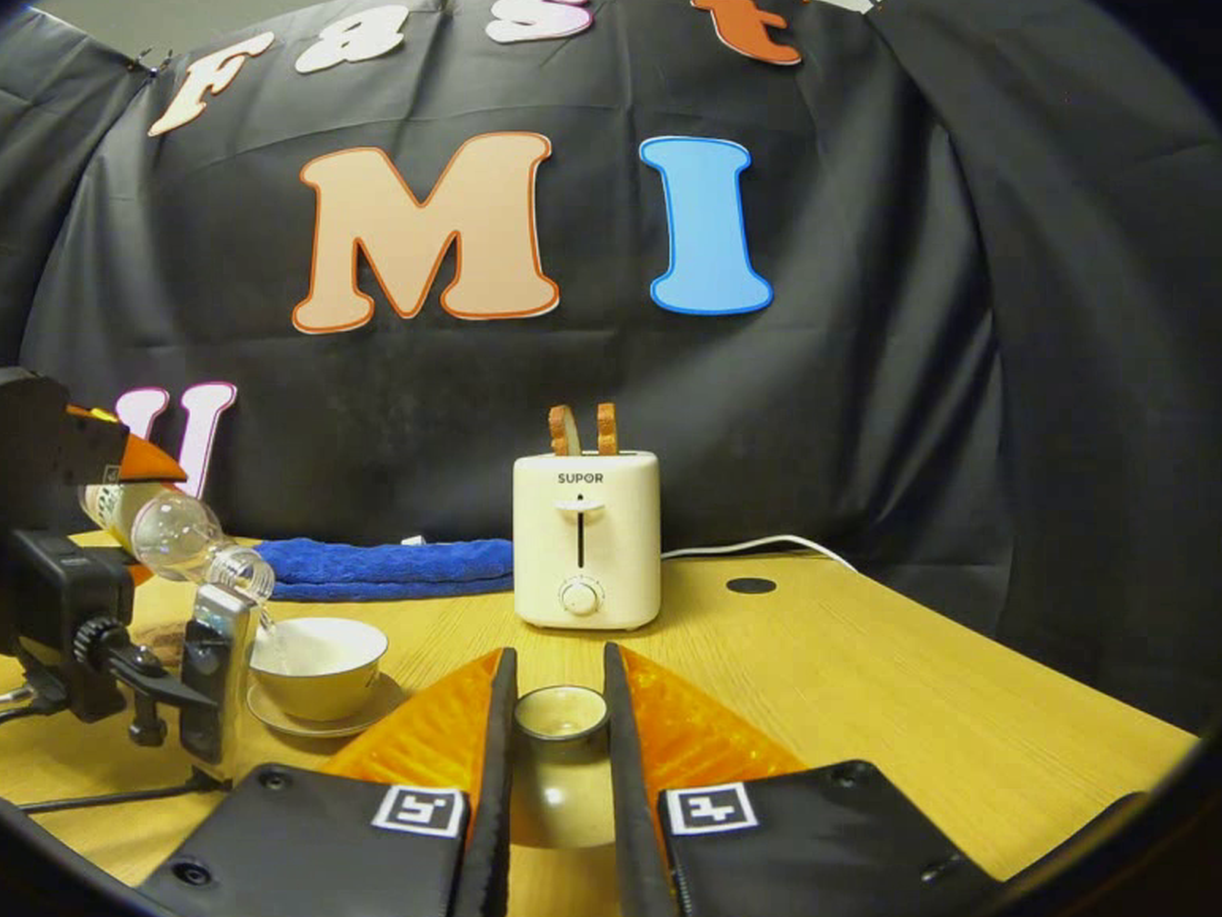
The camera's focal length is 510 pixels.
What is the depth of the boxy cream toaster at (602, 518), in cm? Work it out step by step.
Physical size ≈ 12.8 cm
Opposite edges: (512, 518), (659, 518)
Size in pixels = 659 - 512 = 147 px
Distance from the camera = focal length * physical size / size in pixels = 510 * 12.8 / 147 = 44.4 cm
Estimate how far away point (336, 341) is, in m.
0.685
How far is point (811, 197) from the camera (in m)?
0.616
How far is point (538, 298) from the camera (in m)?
0.668
